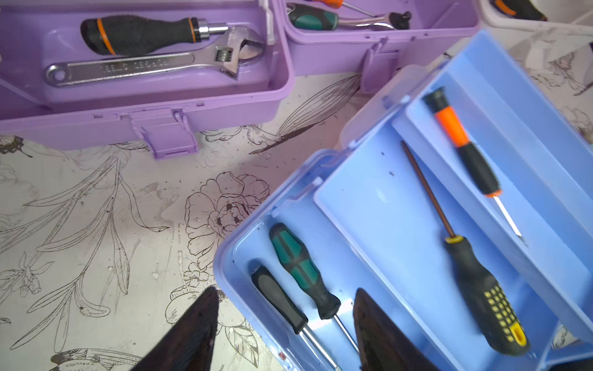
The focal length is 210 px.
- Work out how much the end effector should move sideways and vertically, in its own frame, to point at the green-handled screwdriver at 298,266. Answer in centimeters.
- You'd move 1.1 cm right and 7.8 cm down.
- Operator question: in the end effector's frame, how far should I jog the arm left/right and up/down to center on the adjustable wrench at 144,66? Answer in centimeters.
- You'd move 17.2 cm left and 9.2 cm up.
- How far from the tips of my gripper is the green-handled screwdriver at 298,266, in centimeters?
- 11.8 cm.
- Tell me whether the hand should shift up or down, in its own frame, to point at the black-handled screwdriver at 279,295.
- It's down.
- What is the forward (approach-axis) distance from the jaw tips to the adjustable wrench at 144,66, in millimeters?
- It's 220 mm.
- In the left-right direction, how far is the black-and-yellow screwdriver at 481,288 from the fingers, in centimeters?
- Maybe 16.1 cm right.
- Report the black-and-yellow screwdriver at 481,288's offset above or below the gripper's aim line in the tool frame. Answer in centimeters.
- The gripper should go 6.4 cm down.
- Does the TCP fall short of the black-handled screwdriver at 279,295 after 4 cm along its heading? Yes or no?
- yes
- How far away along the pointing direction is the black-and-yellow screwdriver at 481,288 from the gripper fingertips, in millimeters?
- 54 mm along the approach axis.
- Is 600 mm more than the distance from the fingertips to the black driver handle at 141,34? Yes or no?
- yes
